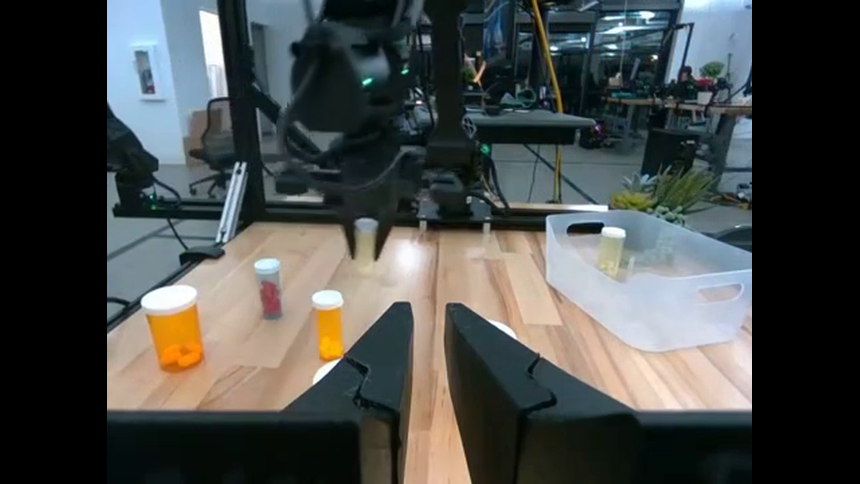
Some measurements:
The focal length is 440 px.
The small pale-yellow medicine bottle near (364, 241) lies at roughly 460 mm from the camera.
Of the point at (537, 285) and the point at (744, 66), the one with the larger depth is the point at (744, 66).
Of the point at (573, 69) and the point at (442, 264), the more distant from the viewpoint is the point at (573, 69).
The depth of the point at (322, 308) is 378 mm.
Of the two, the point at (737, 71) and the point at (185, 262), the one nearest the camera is the point at (185, 262).
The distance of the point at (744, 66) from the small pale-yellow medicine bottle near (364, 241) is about 4781 mm.
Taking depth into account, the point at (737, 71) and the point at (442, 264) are 4610 mm apart.
